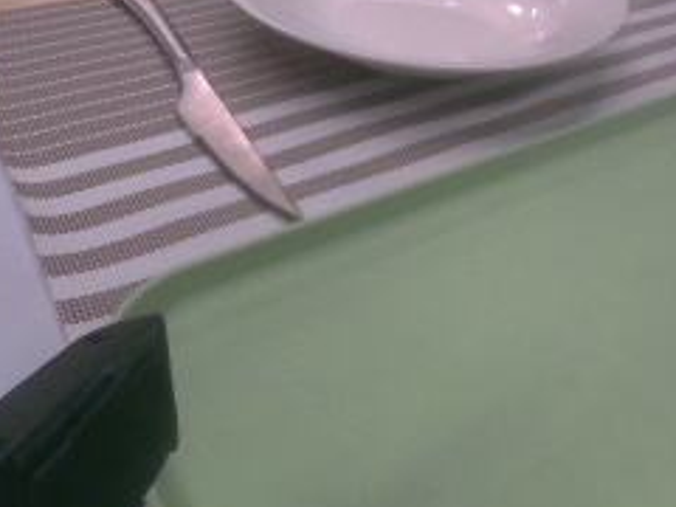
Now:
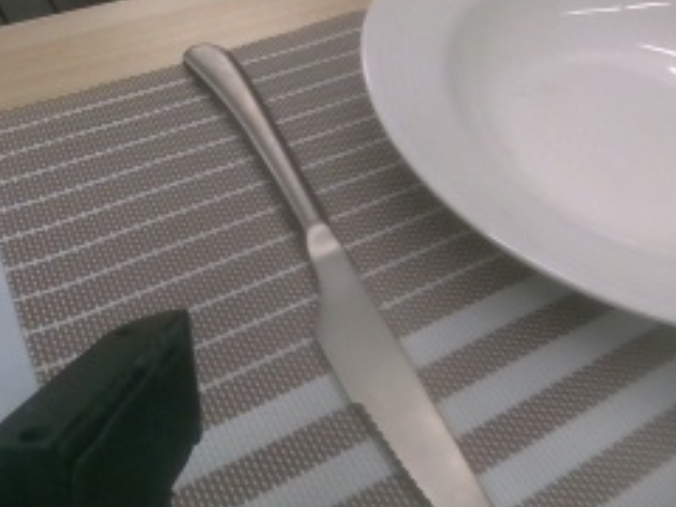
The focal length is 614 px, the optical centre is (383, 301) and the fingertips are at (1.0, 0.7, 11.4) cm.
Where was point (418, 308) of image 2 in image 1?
[250, 102]
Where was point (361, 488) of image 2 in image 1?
[198, 174]
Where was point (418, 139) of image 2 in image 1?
out of view
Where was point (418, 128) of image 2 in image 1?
out of view
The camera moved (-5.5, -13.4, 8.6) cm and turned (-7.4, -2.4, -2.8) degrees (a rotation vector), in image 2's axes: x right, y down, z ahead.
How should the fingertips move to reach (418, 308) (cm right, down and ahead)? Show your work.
Same point in image 1: (250, 102)
Lens distortion: small
With the camera's turn undone = (250, 102) rotated by (7.4, 2.4, 2.8) degrees = (283, 6)
Disparity in y = 6 − 308 = -302 px
Pixels from centre = 6 − 301 = -295 px
Depth = (focal length × move down − pixels from centre × move ahead) / disparity = (614 × (-13.4) − (-295) × 8.6) / (-302) = (-8227.6 − (-2537)) / (-302) = -5690.6 / (-302) = 18.8 cm
Right of the camera = (x − centre x) × depth / focal length = (418 − 383) × 18.8 / 614 = 1.1 cm
Down from the camera = (y − centre y) × depth / focal length = (308 − 301) × 18.8 / 614 = 0.2 cm
From the fingertips = (right, down, depth) − fingertips = (1.1, 0.2, 18.8) − (1.0, 0.7, 11.4) = (0.1, -0.5, 7.4) cm
Between the fingers? no
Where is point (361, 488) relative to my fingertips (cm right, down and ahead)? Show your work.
Same point in image 1: (198, 174)
Lens distortion: small
With the camera's turn undone = (198, 174) rotated by (7.4, 2.4, 2.8) degrees = (228, 82)
Disparity in y = 82 − 488 = -406 px
Pixels from centre = 82 − 301 = -219 px
Depth = (focal length × move down − pixels from centre × move ahead) / disparity = (614 × (-13.4) − (-219) × 8.6) / (-406) = (-8227.6 − (-1883.4)) / (-406) = -6344.2 / (-406) = 15.6 cm
Right of the camera = (x − centre x) × depth / focal length = (361 − 383) × 15.6 / 614 = -0.6 cm
Down from the camera = (y − centre y) × depth / focal length = (488 − 301) × 15.6 / 614 = 4.8 cm
From the fingertips = (right, down, depth) − fingertips = (-0.6, 4.8, 15.6) − (1.0, 0.7, 11.4) = (-1.6, 4.1, 4.2) cm
Between the fingers? no
